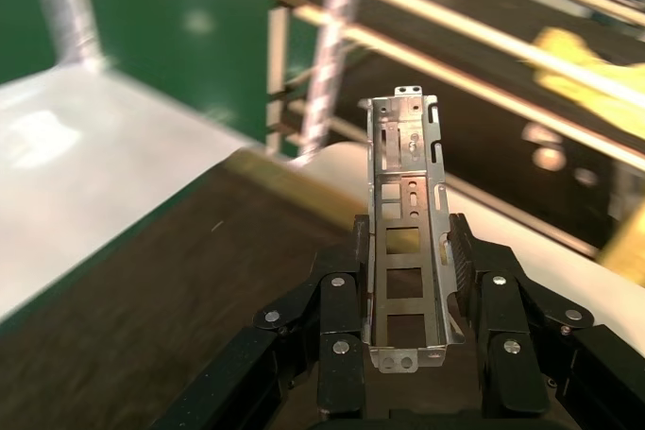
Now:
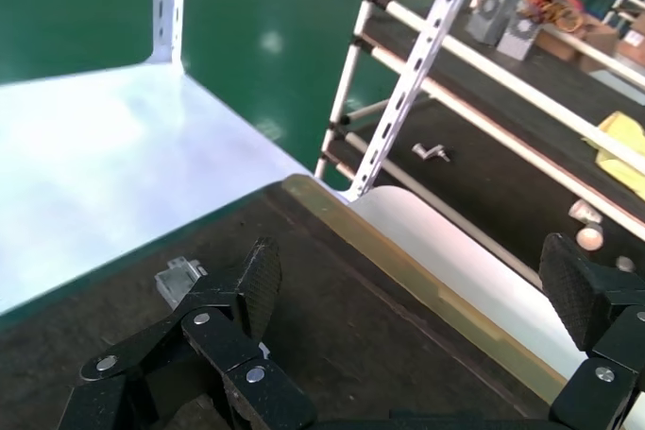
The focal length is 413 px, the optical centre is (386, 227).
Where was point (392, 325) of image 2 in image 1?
hidden
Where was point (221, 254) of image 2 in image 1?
[179, 242]
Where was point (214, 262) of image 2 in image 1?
[175, 250]
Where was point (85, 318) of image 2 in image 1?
[60, 328]
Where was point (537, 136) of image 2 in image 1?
[478, 66]
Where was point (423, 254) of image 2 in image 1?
hidden
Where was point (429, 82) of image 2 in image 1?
[360, 30]
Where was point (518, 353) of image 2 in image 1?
hidden
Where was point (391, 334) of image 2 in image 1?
hidden
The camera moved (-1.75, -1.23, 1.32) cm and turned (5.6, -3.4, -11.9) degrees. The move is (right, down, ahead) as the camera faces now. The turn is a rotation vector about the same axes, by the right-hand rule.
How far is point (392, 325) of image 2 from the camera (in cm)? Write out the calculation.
Same point in image 1: hidden, so can't triangulate
Depth by eye: about 41.1 cm
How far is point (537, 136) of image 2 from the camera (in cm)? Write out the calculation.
Same point in image 1: (478, 66)
Lens distortion: small
Without the rotation = (478, 66) rotated by (-5.6, 3.4, 11.9) degrees = (528, 133)
Parallax in x = 528 - 537 = -9 px, too small to triangulate
Depth by eye: about 94.1 cm
